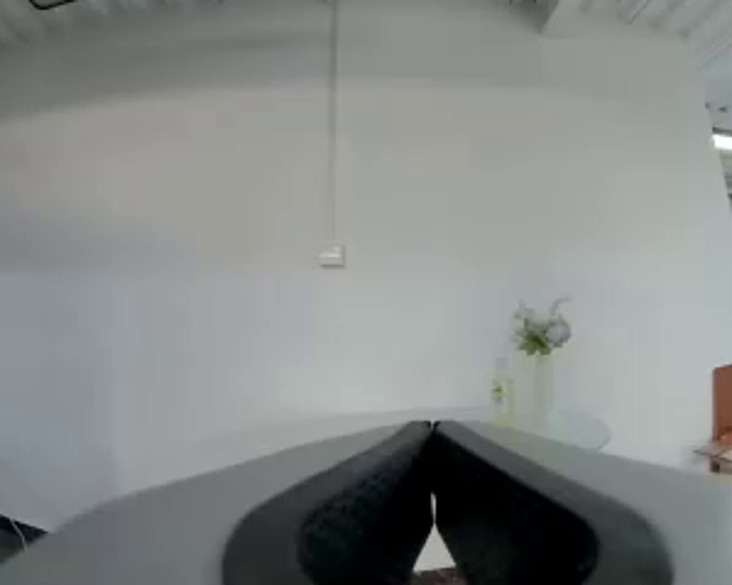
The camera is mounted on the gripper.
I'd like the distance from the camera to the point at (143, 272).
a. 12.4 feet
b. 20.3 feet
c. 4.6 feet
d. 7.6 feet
c. 4.6 feet
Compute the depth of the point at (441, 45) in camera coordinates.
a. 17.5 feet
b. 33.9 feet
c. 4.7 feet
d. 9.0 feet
c. 4.7 feet
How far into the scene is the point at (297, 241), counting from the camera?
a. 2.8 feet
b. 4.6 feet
b. 4.6 feet
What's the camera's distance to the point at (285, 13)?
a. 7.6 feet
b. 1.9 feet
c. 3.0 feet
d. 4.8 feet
d. 4.8 feet
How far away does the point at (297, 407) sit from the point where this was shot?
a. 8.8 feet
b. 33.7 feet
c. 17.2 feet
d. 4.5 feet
d. 4.5 feet
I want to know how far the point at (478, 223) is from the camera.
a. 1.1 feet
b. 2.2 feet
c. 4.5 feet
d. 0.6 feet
c. 4.5 feet
